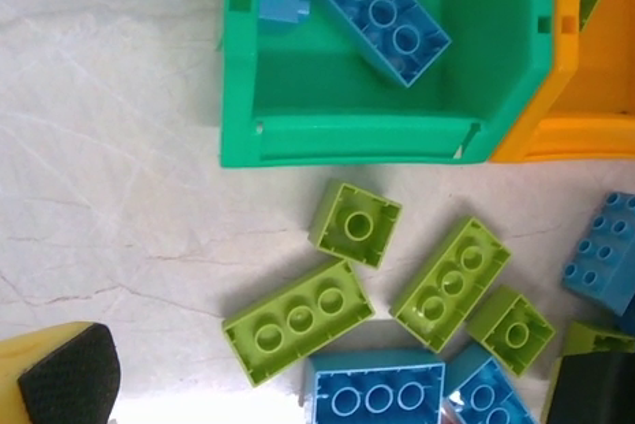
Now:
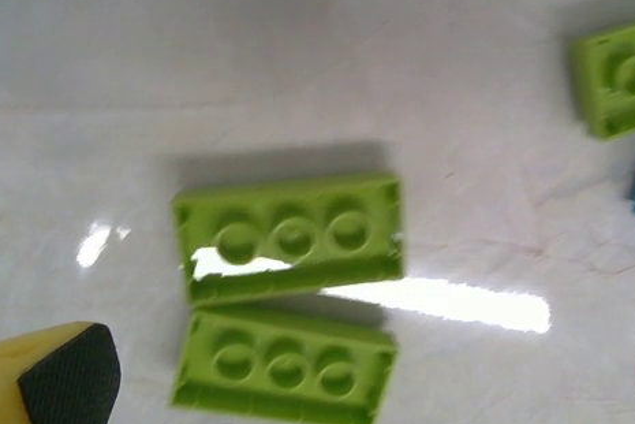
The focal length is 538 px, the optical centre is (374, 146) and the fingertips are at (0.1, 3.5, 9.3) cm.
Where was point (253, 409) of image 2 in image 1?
out of view
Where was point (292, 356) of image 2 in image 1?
out of view
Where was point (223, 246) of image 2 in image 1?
out of view
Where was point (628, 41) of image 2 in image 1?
[265, 312]
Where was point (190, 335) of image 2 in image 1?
out of view
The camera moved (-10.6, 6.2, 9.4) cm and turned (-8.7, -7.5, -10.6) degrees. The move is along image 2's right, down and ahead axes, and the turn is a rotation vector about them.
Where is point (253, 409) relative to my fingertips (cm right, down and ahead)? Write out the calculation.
Match in image 1: out of view, so can't triangulate
Depth by eye ≈ 16.3 cm
Right of the camera = (x - centre x) × depth / focal length = (253 - 374) × 16.3 / 538 = -3.7 cm
Down from the camera = (y - centre y) × depth / focal length = (409 - 146) × 16.3 / 538 = 8.0 cm
Offset = (right, down, depth) - fingertips = (-3.7, 8.0, 16.3) - (0.1, 3.5, 9.3) = (-3.8, 4.5, 7.0) cm
Would the fingertips close on that exact spot? no
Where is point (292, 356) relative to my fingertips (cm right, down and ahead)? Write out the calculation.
Match in image 1: out of view, so can't triangulate
Depth by eye ≈ 16.1 cm
Right of the camera = (x - centre x) × depth / focal length = (292 - 374) × 16.1 / 538 = -2.5 cm
Down from the camera = (y - centre y) × depth / focal length = (356 - 146) × 16.1 / 538 = 6.3 cm
Offset = (right, down, depth) - fingertips = (-2.5, 6.3, 16.1) - (0.1, 3.5, 9.3) = (-2.6, 2.8, 6.8) cm
Would the fingertips close on that exact spot? no
